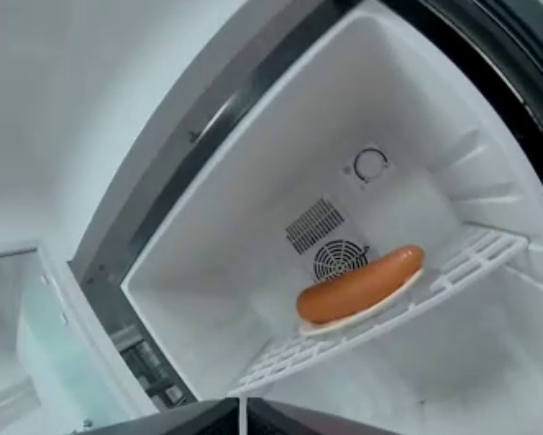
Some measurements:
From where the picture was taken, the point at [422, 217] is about 307 millimeters away.
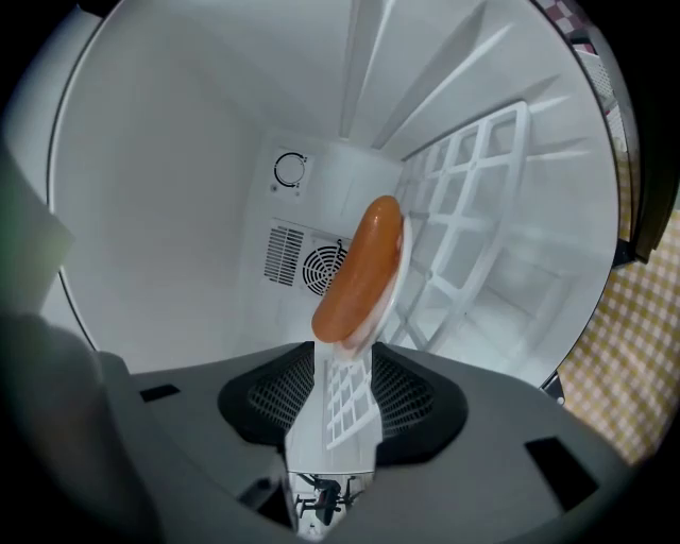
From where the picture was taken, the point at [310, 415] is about 167 millimeters away.
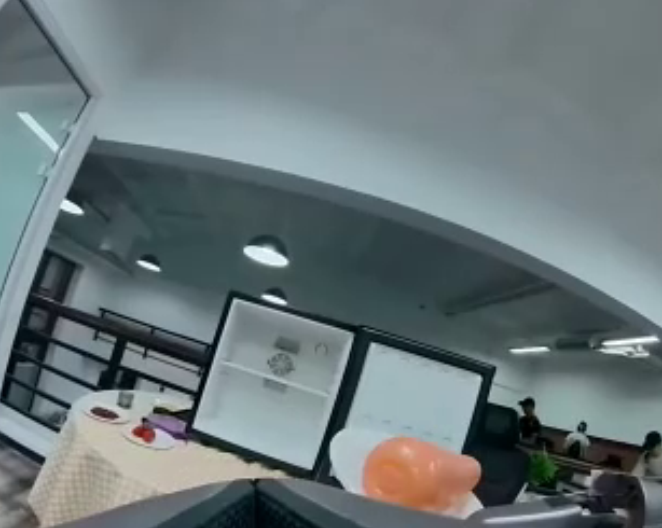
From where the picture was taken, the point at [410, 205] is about 1925 millimeters away.
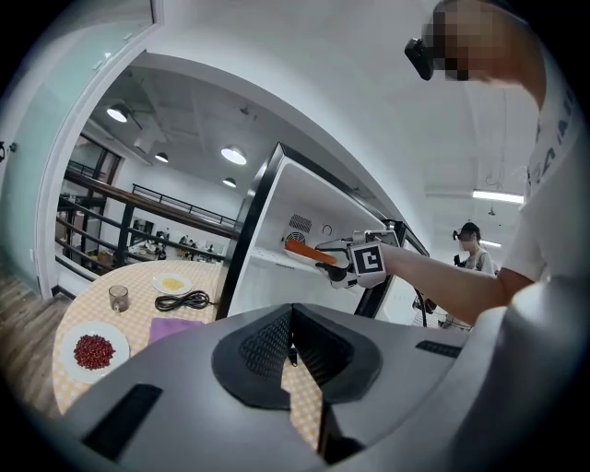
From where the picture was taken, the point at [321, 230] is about 516 millimeters away.
